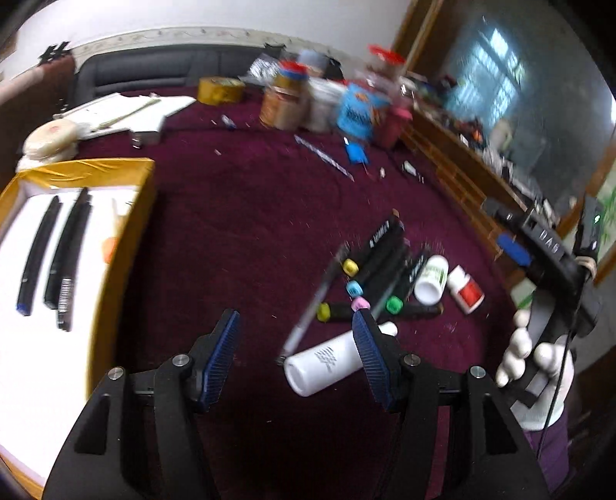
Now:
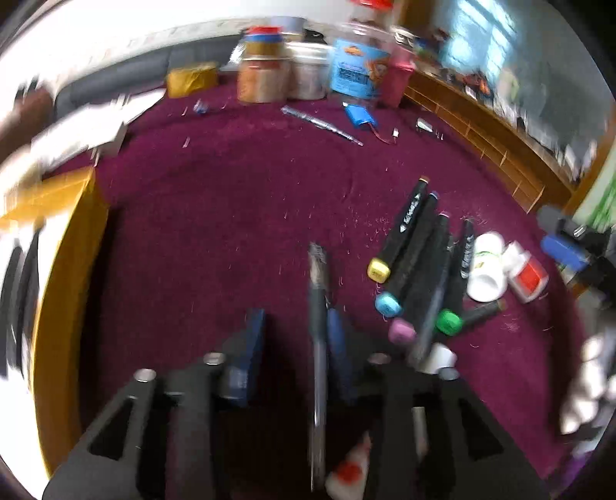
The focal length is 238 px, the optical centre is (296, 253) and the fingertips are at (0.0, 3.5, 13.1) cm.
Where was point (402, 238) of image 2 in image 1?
[370, 250]
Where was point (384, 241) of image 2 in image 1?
[357, 251]
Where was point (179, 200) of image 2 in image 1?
[212, 198]
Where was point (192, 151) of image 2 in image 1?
[221, 160]
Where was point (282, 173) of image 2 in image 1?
[289, 193]
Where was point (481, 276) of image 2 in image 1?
[426, 282]
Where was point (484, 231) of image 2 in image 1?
[436, 254]
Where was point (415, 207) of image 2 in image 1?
[384, 231]
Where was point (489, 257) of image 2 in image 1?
[435, 270]
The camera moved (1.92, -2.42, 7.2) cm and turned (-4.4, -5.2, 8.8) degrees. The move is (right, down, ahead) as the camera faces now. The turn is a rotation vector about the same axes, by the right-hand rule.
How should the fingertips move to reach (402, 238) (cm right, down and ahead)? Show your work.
In image 1: (370, 250)
Lens distortion: small
Corrected for the turn = (370, 250) rotated by (4.4, 5.2, -8.8) degrees = (392, 218)
Disparity in y = 218 − 238 = -20 px
Pixels from centre = 218 − 253 = -35 px
Depth = (focal length × move down − pixels from centre × move ahead) ÷ disparity = (238 × (-2.42) − (-35) × 7.2) ÷ (-20) = (-575.96 − (-252)) ÷ (-20) = -323.96 ÷ (-20) = 16.2 cm
Right of the camera ≈ 7.7 cm
Down from the camera ≈ -1.1 cm
From the fingertips = (right, down, depth) − fingertips = (7.7, -1.1, 16.2) − (0.0, 3.5, 13.1) = (7.7, -4.6, 3.1) cm
Between the fingers? no
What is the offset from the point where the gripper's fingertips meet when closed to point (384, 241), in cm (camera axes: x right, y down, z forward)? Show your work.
In image 1: (357, 251)
Lens distortion: small
Corrected for the turn = (357, 251) rotated by (4.4, 5.2, -8.8) degrees = (378, 221)
Disparity in y = 221 − 241 = -20 px
Pixels from centre = 221 − 253 = -32 px
Depth = (focal length × move down − pixels from centre × move ahead) ÷ disparity = (238 × (-2.42) − (-32) × 7.2) ÷ (-20) = (-575.96 − (-230.4)) ÷ (-20) = -345.56 ÷ (-20) = 17.3 cm
Right of the camera ≈ 6.7 cm
Down from the camera ≈ -0.9 cm
From the fingertips = (right, down, depth) − fingertips = (6.7, -0.9, 17.3) − (0.0, 3.5, 13.1) = (6.7, -4.4, 4.2) cm
Between the fingers? no
